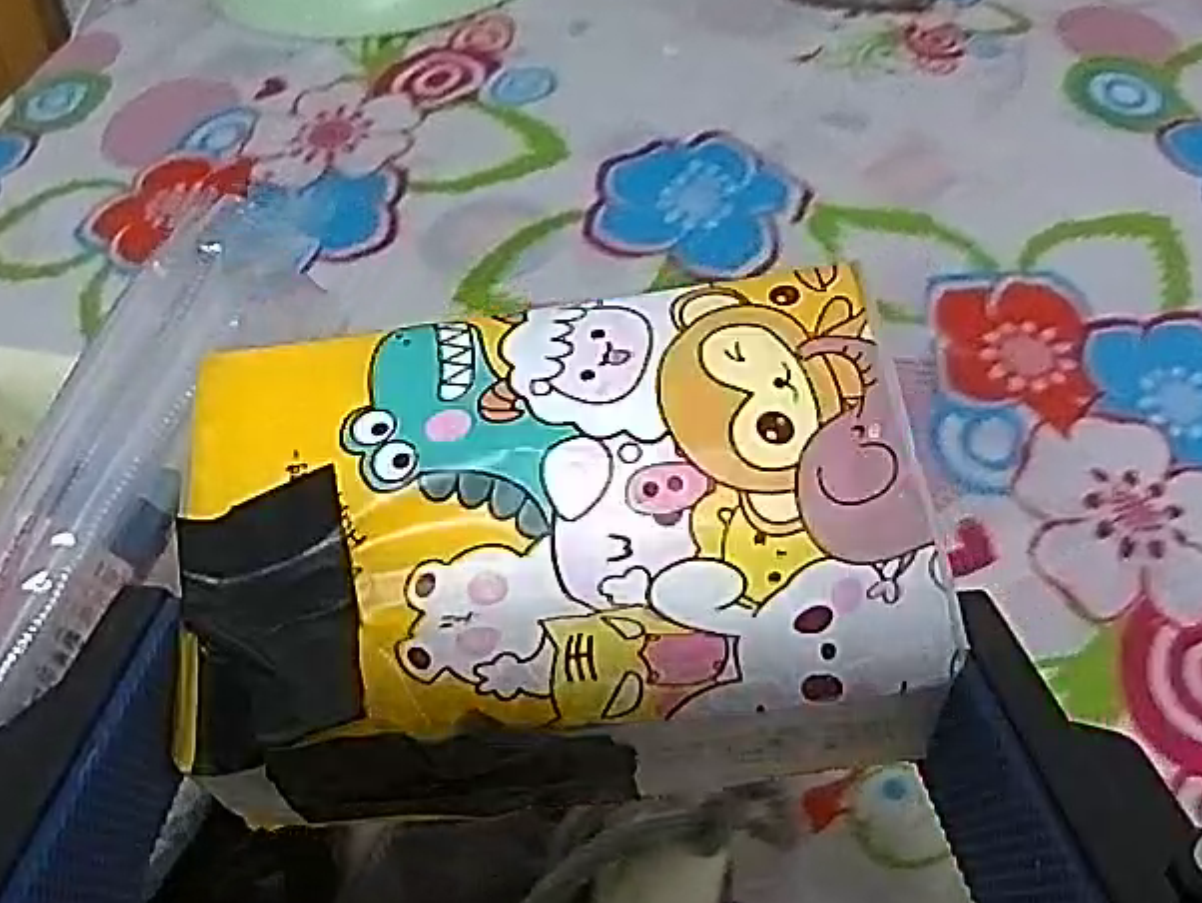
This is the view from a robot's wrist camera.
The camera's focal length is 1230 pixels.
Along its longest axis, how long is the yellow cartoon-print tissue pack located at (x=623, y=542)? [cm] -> Around 7.2 centimeters
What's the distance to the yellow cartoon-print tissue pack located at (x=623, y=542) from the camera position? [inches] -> Around 4.4 inches
